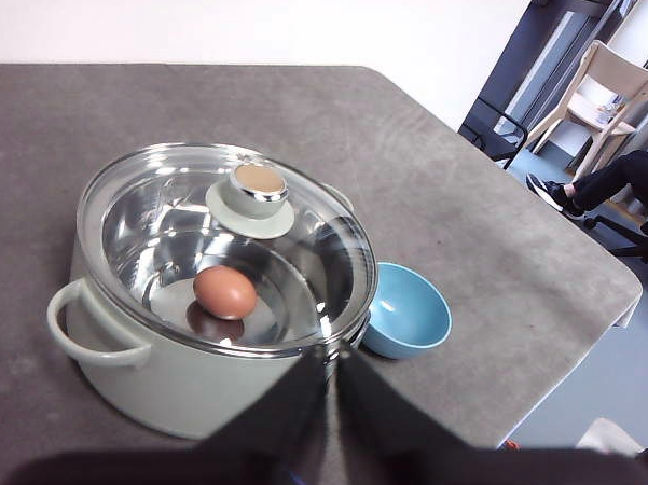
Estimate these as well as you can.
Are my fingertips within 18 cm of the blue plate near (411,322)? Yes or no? No.
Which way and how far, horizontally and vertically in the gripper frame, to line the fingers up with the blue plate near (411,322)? Right 91 mm, down 195 mm.
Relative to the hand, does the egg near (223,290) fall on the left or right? Left.
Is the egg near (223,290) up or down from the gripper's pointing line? Down.
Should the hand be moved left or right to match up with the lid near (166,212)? Left.
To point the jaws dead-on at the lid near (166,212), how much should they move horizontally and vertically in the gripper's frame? Left 151 mm, down 48 mm.
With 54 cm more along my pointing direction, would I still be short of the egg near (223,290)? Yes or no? No.
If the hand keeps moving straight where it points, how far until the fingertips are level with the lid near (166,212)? 321 mm.
